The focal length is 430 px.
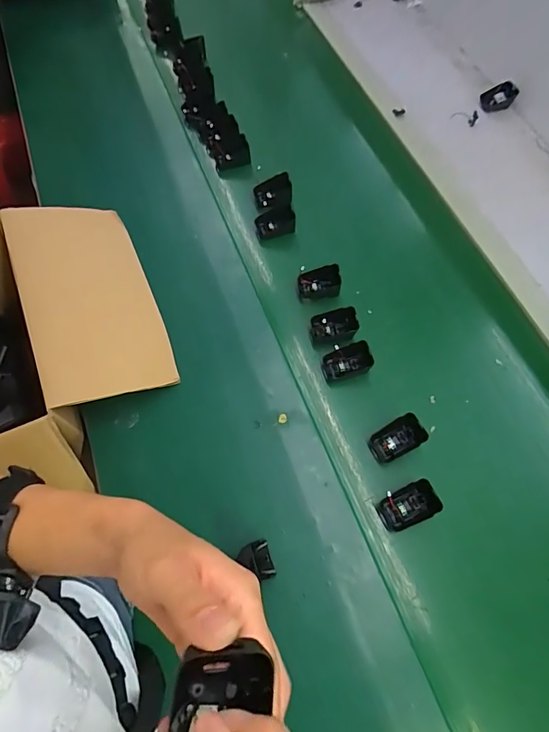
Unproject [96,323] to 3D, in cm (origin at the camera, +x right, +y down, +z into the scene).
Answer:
(-28.8, -6.9, 68.9)

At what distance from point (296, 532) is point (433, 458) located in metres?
0.23

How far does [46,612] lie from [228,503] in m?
0.24

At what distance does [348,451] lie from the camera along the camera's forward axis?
1.946ft

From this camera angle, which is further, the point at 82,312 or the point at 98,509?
the point at 82,312

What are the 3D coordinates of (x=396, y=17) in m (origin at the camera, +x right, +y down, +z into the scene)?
(0.313, -0.895, 1.096)

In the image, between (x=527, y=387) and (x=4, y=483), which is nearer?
(x=4, y=483)

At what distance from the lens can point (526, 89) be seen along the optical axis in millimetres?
898

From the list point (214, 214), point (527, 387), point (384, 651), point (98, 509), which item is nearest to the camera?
point (98, 509)

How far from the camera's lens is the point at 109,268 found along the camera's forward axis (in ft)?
2.26

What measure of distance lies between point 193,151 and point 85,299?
15.79 inches

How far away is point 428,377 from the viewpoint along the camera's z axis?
0.64m

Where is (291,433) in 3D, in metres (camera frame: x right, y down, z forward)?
(0.024, 0.094, 0.591)

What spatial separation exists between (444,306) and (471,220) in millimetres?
214

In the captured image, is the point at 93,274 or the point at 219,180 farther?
the point at 219,180

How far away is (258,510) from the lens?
21.41 inches

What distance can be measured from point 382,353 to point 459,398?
13.0 cm

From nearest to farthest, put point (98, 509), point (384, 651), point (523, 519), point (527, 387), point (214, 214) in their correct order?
point (98, 509) < point (384, 651) < point (523, 519) < point (527, 387) < point (214, 214)

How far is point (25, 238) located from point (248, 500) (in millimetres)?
520

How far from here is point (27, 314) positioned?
26.16 inches

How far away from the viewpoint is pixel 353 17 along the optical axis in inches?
43.06

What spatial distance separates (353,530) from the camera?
0.54 meters

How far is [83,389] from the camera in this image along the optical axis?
0.67m
